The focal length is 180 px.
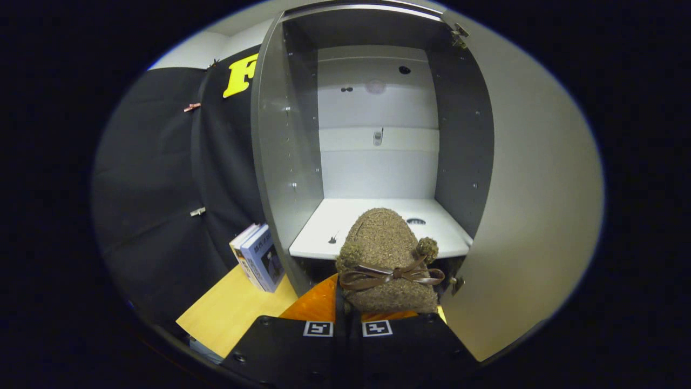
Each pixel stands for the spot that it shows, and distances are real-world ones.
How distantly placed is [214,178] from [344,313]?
2.886ft

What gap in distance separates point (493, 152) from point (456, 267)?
26.9cm

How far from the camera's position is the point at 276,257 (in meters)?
0.53

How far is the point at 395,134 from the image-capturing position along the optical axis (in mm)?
456

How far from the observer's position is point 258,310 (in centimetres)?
39.9

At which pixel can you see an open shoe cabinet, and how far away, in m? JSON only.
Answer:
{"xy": [372, 135], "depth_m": 0.466}

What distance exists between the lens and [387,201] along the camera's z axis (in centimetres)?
51.4

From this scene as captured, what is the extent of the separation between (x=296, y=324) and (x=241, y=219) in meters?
0.82

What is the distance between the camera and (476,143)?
0.26 m

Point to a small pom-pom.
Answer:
[426,247]

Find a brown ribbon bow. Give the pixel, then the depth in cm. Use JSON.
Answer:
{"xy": [391, 275], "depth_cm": 11.1}

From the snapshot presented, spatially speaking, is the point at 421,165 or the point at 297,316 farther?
the point at 421,165

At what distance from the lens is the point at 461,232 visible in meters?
0.32

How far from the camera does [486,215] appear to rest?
22.0 centimetres

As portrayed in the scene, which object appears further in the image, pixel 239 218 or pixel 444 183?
pixel 239 218

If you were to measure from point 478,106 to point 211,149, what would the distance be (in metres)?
0.97

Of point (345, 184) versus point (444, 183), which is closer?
point (444, 183)

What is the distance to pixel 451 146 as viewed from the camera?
376 mm

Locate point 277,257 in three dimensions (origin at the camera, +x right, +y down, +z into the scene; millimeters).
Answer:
(-248, 221, 542)

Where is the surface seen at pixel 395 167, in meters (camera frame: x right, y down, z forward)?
(0.132, -0.116, 0.499)
